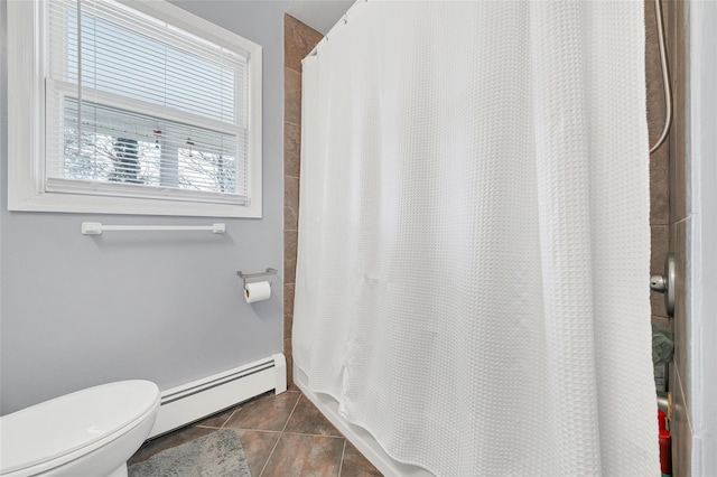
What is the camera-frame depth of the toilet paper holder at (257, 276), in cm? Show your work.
Opposite edges: (237, 275), (277, 271)
Physical span parallel to the image plane ≈ 22.7 cm
Span in pixels = √((277 - 237)² + (275 - 271)²) = 40 px
Focal length ≈ 270 px
Distance from the camera = focal length · physical span / span in pixels = 270 · 22.7 / 40 = 153.2 cm
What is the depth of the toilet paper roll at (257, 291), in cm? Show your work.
Opposite edges: (244, 292), (271, 292)
Physical span parallel to the image plane ≈ 14.8 cm
Span in pixels = 271 - 244 = 27 px
Distance from the camera = focal length · physical span / span in pixels = 270 · 14.8 / 27 = 148.0 cm
